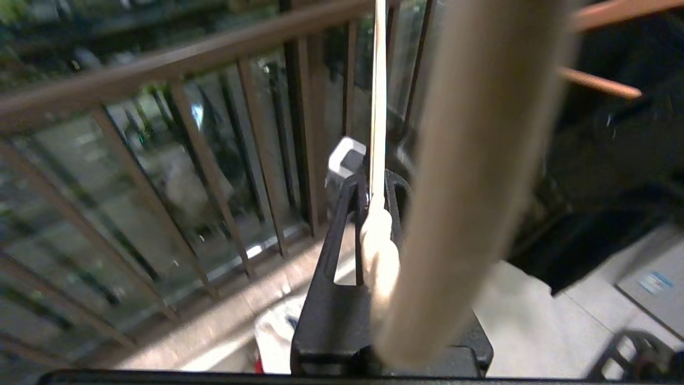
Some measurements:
please estimate depth for the surface at column 604, row 279
A) 68 cm
B) 142 cm
C) 32 cm
D) 297 cm
B)

What's the camera's distance to the surface at column 612, row 295?
A) 76 cm
B) 23 cm
C) 42 cm
D) 138 cm
D)

Estimate how far the surface at column 604, row 279 lies from the surface at column 612, row 295 in the physical scene.
A) 7 cm
B) 4 cm
C) 20 cm
D) 12 cm
A)

Find the real distance, not the image one, between the surface at column 591, row 336 and the surface at column 563, row 364.
A) 5 cm
B) 12 cm
C) 8 cm
D) 18 cm
D)

What's the camera's distance to the surface at column 563, row 364?
A) 121 cm
B) 207 cm
A)

